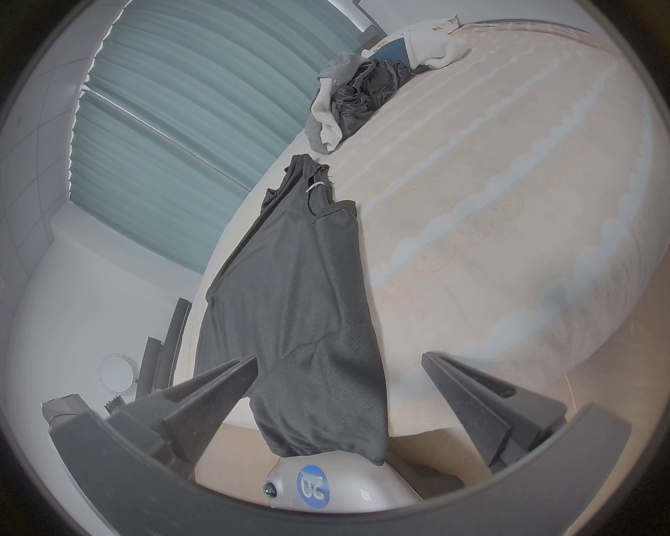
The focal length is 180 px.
Which one is more distant from the lens: the spot at pixel (254, 153) or the spot at pixel (423, 310)? the spot at pixel (254, 153)
Farther one, the spot at pixel (484, 179) or the spot at pixel (208, 125)? the spot at pixel (208, 125)
Range to the spot at pixel (434, 272)? No need to be exact. 4 in
What's the spatial distance between the spot at pixel (423, 310) and the spot at pixel (205, 236)? No need to be exact. 97 in
depth from camera for the spot at pixel (205, 236)
No need to be exact. 75 in
Quick sanity check: the spot at pixel (407, 395) more than 5 in out from the camera? no
